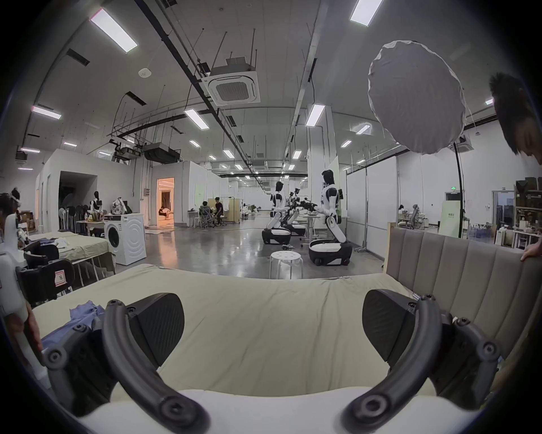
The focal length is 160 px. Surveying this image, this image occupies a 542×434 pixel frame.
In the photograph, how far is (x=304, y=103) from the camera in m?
5.474

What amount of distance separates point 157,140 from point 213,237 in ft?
19.149

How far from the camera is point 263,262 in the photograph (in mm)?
2756

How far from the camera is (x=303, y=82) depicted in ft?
10.683

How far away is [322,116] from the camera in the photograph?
5.756m

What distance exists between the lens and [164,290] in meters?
0.739

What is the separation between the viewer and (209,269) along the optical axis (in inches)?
91.77

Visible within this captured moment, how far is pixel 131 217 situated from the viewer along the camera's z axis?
205.6 cm

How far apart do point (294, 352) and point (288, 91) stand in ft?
21.684

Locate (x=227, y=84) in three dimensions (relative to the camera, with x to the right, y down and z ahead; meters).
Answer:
(-0.831, -2.517, 2.288)

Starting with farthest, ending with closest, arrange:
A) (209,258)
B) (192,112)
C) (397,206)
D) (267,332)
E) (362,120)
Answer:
(362,120)
(192,112)
(209,258)
(397,206)
(267,332)

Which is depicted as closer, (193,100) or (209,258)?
(209,258)

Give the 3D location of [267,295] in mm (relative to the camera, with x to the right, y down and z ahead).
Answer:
(-18, 426, 809)

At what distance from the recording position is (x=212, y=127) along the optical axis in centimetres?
672.3

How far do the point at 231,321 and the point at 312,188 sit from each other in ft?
19.644

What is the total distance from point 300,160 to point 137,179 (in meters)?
8.230

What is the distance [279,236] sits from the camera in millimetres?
3923

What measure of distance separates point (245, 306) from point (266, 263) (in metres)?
2.096

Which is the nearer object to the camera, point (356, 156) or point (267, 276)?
point (267, 276)

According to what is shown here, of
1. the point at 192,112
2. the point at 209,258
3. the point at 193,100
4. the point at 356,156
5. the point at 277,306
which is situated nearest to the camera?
the point at 277,306

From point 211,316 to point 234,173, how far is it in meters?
8.191

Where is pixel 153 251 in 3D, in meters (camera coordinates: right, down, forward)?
(-2.670, 0.773, 2.972)

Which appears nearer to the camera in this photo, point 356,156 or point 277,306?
point 277,306
